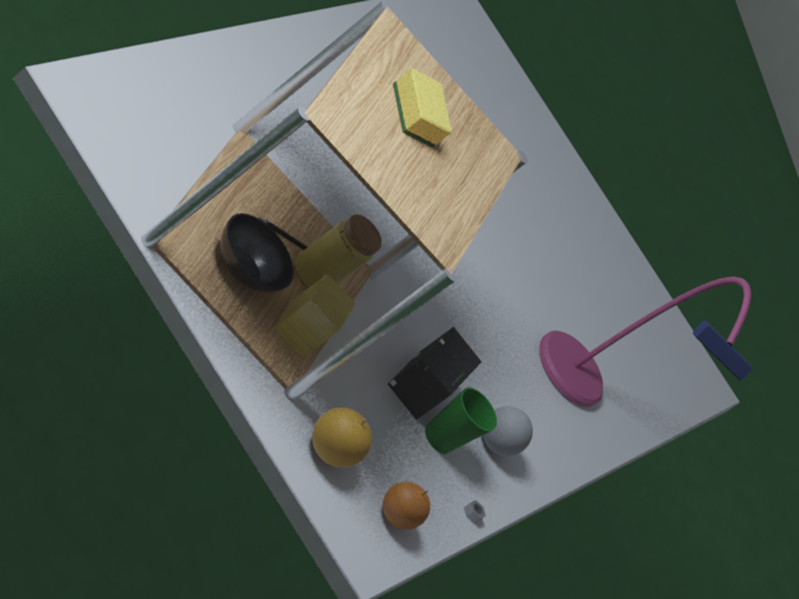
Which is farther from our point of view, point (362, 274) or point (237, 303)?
point (362, 274)

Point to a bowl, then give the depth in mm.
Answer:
(255,254), 4014 mm

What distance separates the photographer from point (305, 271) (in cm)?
405.9

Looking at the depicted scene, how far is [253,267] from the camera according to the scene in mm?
4000

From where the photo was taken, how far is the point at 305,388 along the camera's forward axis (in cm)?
389.9

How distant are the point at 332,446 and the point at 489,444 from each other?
0.385m

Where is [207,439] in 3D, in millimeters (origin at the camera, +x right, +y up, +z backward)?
(-332, -242, -5206)

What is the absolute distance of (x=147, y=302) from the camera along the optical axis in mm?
5297

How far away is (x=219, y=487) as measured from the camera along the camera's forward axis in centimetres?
515.9

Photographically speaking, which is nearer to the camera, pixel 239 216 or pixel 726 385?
pixel 239 216

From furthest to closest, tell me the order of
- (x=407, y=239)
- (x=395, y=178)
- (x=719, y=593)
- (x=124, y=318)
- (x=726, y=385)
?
(x=719, y=593), (x=124, y=318), (x=726, y=385), (x=407, y=239), (x=395, y=178)

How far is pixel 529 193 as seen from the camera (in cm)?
468.5

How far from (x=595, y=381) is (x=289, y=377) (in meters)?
0.699

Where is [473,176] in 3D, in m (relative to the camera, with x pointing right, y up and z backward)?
(0.097, 0.161, -3.943)

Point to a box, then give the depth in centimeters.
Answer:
[435,373], 406.8 centimeters

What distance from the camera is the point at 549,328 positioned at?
450.2 cm

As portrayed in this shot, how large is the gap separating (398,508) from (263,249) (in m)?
0.402

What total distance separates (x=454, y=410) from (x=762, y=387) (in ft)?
9.358

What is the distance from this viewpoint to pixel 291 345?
13.021 ft
